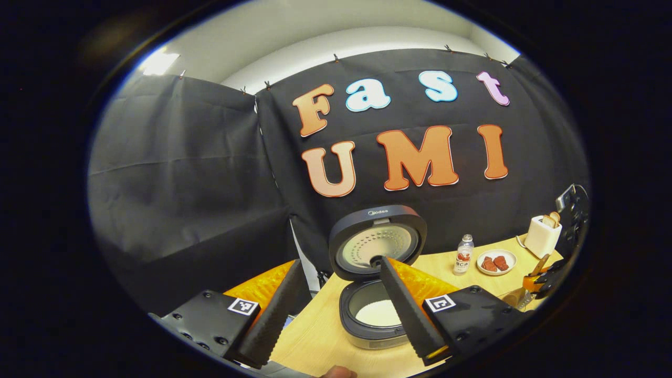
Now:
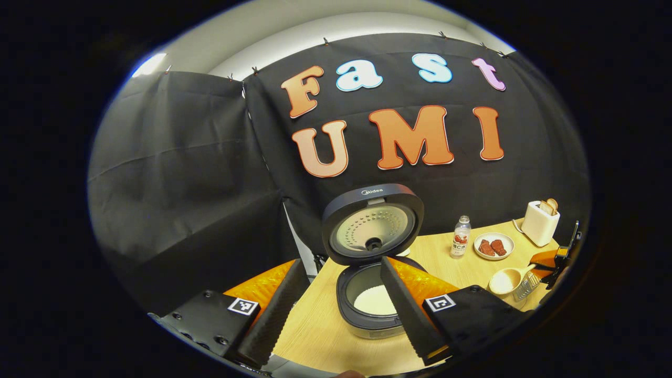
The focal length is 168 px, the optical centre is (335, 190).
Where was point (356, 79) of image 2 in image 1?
[365, 98]
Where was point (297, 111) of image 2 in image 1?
[308, 130]
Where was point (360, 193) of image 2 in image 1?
[367, 214]
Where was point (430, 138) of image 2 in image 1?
[436, 159]
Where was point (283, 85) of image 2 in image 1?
[295, 102]
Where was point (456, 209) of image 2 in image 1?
[459, 229]
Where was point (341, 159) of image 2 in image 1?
[349, 179]
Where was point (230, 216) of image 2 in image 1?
[237, 229]
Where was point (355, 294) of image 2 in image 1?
[358, 308]
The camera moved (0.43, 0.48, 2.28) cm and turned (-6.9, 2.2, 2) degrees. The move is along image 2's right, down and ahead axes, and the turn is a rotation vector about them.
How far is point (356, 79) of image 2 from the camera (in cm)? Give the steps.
In image 1: (365, 98)
Lens distortion: too large to triangulate
Estimated depth ~ 66.7 cm
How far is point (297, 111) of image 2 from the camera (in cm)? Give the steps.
In image 1: (308, 130)
Lens distortion: too large to triangulate
Estimated depth ~ 86.6 cm
